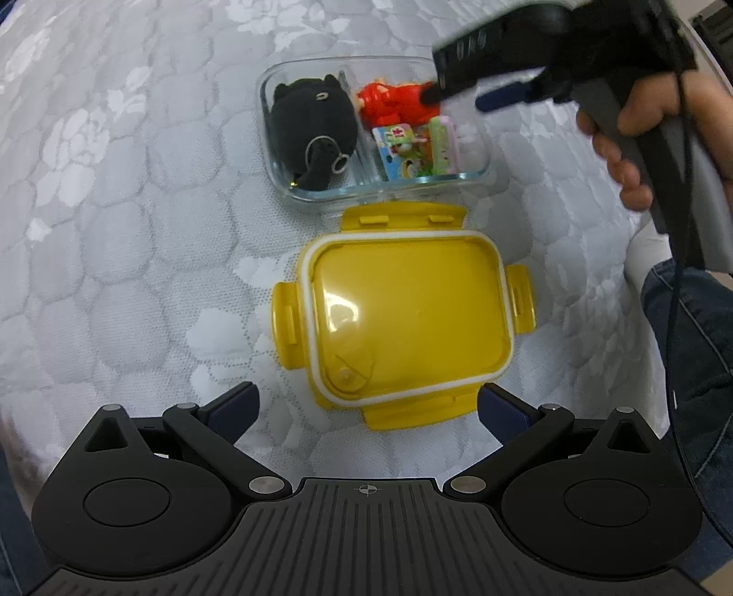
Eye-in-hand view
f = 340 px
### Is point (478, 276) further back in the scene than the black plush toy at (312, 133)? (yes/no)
Yes

